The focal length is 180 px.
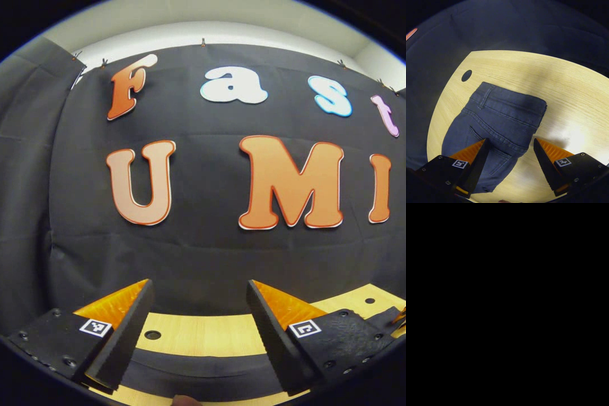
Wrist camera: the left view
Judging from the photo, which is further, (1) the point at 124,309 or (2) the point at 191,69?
(2) the point at 191,69

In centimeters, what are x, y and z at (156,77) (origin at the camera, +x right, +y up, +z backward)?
(-6.2, 19.8, -18.7)

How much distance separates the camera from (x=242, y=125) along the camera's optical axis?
17.8 cm

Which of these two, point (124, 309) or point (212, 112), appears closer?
point (124, 309)

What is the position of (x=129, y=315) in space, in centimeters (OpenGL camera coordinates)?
(-4.2, -7.3, -7.8)

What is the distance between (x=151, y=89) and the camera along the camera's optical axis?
0.189 m

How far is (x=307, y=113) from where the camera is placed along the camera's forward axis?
16.6 centimetres

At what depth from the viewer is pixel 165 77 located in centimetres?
18.6

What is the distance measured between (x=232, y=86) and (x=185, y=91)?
0.060 m

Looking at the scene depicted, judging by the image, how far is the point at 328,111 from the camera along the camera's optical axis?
0.161 meters

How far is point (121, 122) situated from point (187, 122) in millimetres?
93

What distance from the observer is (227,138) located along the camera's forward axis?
18.1 cm

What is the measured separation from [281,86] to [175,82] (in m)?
0.138

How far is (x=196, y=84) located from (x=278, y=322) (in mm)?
272

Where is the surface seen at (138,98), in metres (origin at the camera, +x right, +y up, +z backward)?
(-0.085, 0.158, -0.191)

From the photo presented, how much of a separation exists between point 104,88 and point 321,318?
372 millimetres

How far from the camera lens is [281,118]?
0.172 meters

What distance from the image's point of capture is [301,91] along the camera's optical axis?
165 mm

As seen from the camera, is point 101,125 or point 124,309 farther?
point 101,125

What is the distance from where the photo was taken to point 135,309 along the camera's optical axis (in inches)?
3.45
